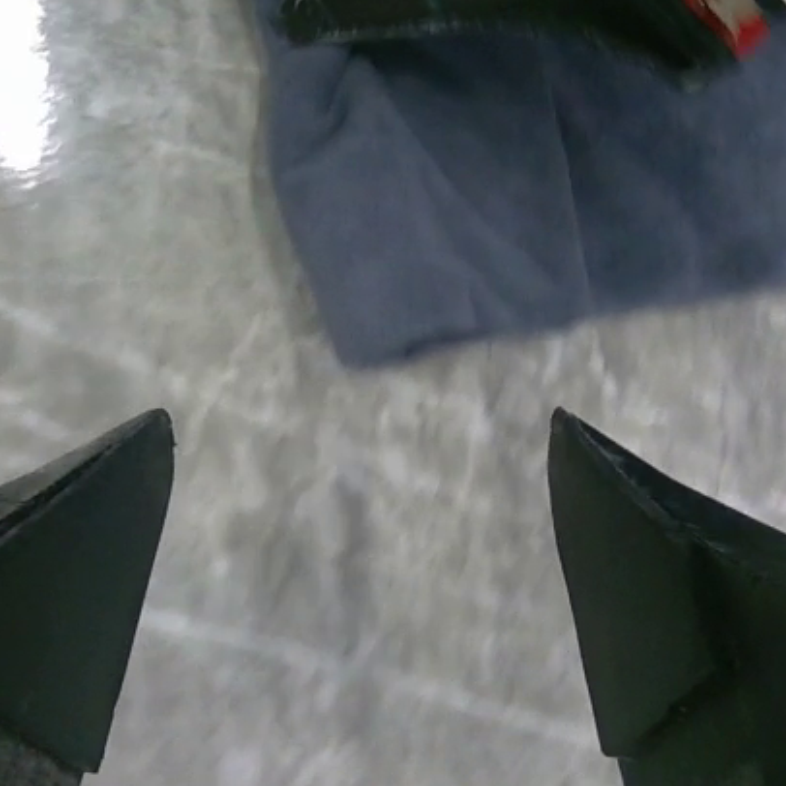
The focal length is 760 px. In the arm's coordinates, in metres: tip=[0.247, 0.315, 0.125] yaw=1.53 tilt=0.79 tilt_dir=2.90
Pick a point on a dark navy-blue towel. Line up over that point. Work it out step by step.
Dark navy-blue towel: at (477, 184)
Spot straight below the gripper: (304, 357)
Gap right in the image ≈ 0.056 m
Gap up in the image ≈ 0.057 m
Image right, in the arm's axes = (cos(yaw), sin(yaw)) = (cos(1.53), sin(1.53)) = (0.041, 0.999)
Image up, in the arm's axes = (-sin(yaw), cos(yaw)) = (-0.999, 0.041)
Move = gap right × image right + gap up × image up = 0.056 × (0.041, 0.999) + 0.057 × (-0.999, 0.041) = (-0.055, 0.058) m
Target = tip + move = (0.247, 0.315) + (-0.055, 0.058) = (0.192, 0.373) m
Distance to move = √((-0.055)² + 0.058²) = 0.080 m
Lined up already (within 0.02 m)? 0.080 ≥ 0.02, so no
